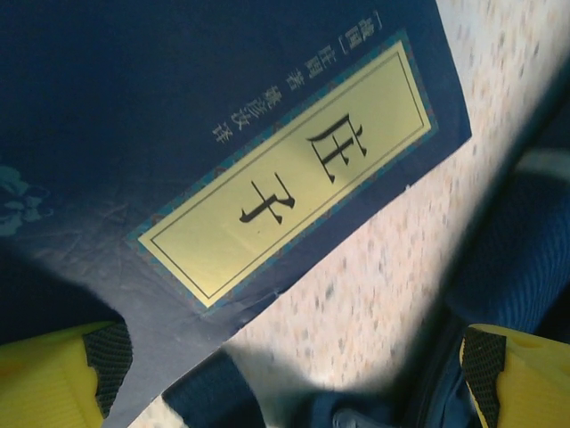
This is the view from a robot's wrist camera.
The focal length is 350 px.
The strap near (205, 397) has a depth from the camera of 12cm.
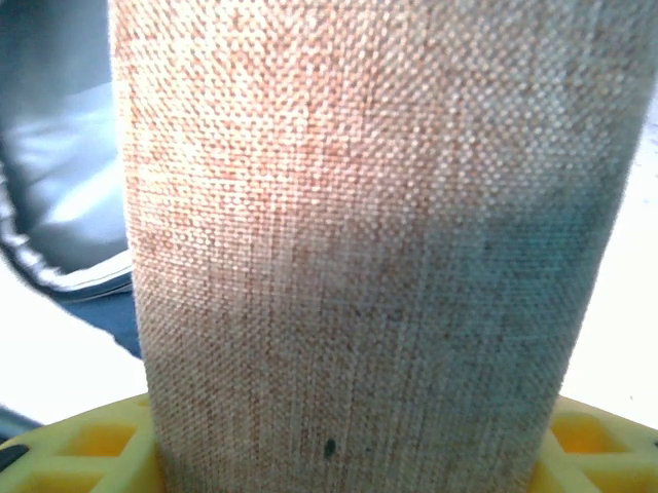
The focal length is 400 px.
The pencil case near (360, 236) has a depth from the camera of 5cm.
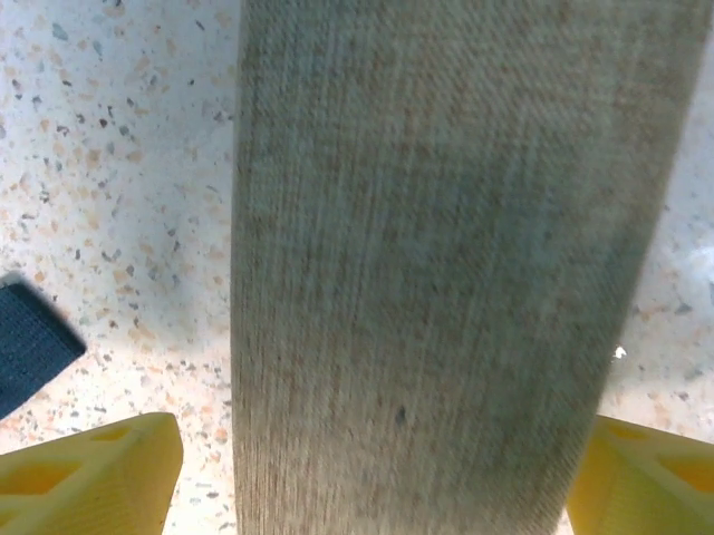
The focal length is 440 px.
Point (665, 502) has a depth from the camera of 6cm.
